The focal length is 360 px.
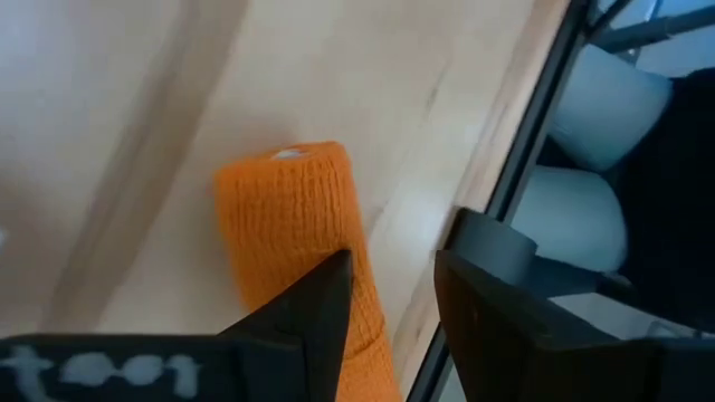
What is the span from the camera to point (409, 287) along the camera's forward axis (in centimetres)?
14.0

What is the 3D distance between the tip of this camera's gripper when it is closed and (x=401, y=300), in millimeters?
36

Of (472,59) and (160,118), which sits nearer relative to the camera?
(160,118)

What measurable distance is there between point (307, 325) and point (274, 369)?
0.070 feet

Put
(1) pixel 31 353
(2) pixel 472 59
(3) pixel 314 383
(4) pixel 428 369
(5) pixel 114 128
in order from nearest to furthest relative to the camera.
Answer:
1. (1) pixel 31 353
2. (3) pixel 314 383
3. (5) pixel 114 128
4. (2) pixel 472 59
5. (4) pixel 428 369

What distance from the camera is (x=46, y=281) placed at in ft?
0.291

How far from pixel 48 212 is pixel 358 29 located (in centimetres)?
9.4

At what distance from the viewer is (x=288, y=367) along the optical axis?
0.157 feet

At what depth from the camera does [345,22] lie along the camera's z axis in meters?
0.105

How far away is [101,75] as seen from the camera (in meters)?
0.084

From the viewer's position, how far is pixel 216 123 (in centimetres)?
9.6

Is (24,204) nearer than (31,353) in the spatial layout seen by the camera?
No

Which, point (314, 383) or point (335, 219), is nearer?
point (314, 383)

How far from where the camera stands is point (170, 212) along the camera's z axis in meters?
0.097

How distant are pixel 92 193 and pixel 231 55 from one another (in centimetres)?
4.9

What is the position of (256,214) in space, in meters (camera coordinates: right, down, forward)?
(-0.026, 0.003, 0.091)

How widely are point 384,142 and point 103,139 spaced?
78mm

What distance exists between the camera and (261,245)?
93 millimetres

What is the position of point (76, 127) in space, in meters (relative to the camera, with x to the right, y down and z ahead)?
(-0.067, -0.018, 0.084)

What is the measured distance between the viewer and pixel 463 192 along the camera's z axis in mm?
139

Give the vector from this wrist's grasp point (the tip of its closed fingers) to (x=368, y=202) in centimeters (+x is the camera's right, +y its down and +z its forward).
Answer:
(-0.7, -2.0, 1.3)

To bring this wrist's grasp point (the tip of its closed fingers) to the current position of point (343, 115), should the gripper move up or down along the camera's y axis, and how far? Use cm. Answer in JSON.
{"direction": "up", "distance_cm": 4.6}

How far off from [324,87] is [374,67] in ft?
0.059

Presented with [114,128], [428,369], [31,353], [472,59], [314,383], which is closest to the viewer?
[31,353]

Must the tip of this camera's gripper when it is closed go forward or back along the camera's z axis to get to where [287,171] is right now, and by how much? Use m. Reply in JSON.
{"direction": "back", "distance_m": 0.021}

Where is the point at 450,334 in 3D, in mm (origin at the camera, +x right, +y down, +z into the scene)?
(23, 33, 92)
